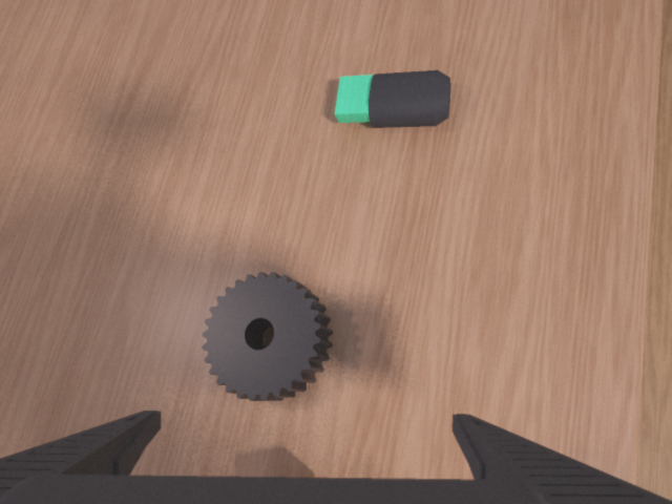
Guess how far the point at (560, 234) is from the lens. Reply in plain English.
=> Looks like 8 inches.
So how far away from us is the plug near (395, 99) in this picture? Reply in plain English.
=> Estimated at 9 inches.
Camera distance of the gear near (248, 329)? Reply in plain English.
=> About 9 inches from the camera.
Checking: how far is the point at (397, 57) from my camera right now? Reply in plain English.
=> 10 inches.
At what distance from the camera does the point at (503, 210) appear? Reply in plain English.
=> Approximately 9 inches.
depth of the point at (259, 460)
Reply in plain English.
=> Around 9 inches.
